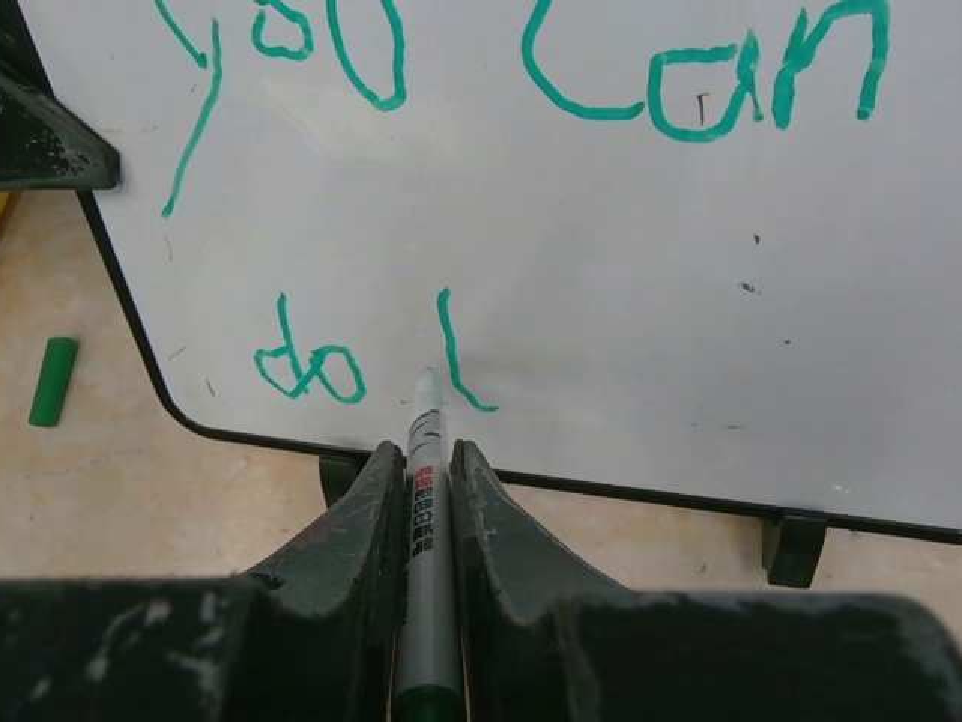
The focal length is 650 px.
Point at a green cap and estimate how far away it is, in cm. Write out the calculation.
Location: (63, 346)
Endpoints: (42, 425), (64, 338)
Size in pixels = sqrt((64 - 42)**2 + (425 - 338)**2) = 90 px
Real size ~ 4.2 cm
Distance from the camera = focal length * real size / size in pixels = 650 * 4.2 / 90 = 30.3 cm
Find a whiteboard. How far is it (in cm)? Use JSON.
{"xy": [749, 286], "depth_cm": 17.2}
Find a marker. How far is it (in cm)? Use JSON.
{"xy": [430, 676], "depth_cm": 7.4}
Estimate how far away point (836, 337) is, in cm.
17.3
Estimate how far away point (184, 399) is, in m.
0.26
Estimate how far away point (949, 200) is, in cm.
14.8
